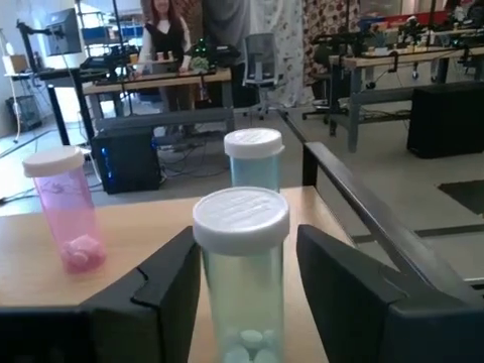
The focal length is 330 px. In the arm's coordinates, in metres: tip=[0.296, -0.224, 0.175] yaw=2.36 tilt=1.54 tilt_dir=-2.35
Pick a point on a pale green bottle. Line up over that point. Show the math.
Pale green bottle: pixel (241, 242)
Where the gripper would land: (254, 237)
Offset right in the picture ≈ -0.004 m
Offset up in the picture ≈ -0.021 m
Picture right, in the arm's axes = (cos(yaw), sin(yaw)) = (cos(2.36), sin(2.36)) = (-0.710, 0.704)
Picture up, in the arm's axes = (-sin(yaw), cos(yaw)) = (-0.704, -0.710)
Move = offset right · picture right + offset up · picture up = -0.004 · (-0.710, 0.704) + (-0.021) · (-0.704, -0.710) = (0.018, 0.012) m
New position = tip + move = (0.296, -0.224) + (0.018, 0.012) = (0.314, -0.212) m
Length of the move = √(0.018² + 0.012²) = 0.022 m
Lined up to begin with (within 0.02 m)? 0.022 ≥ 0.02, so no
